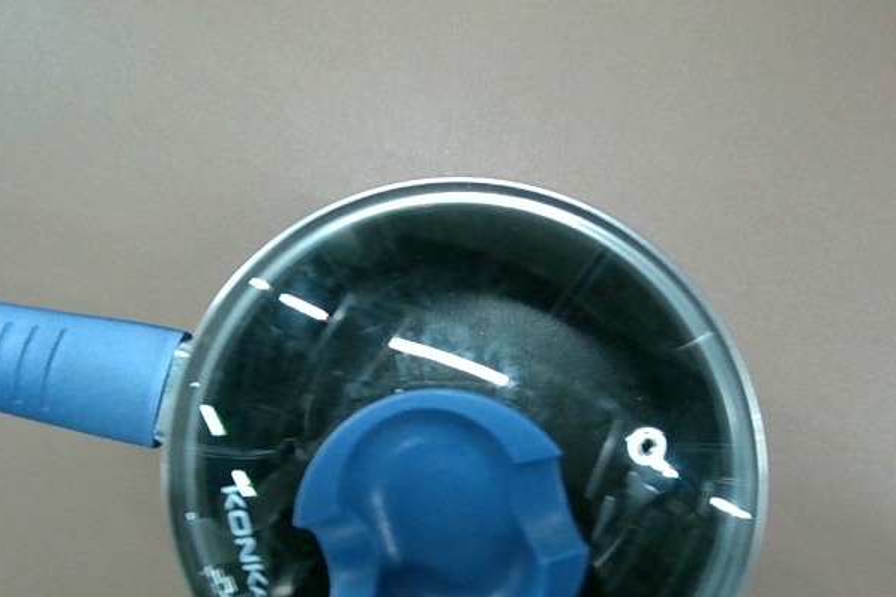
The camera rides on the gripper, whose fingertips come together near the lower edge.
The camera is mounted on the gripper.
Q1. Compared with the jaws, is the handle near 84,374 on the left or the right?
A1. left

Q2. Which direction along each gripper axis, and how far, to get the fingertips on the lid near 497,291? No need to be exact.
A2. right 0.02 m, up 0.08 m, forward 0.01 m

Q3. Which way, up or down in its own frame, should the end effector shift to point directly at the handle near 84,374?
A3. up

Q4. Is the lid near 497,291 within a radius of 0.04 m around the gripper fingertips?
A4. no

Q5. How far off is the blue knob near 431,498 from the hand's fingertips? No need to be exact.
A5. approx. 0.05 m

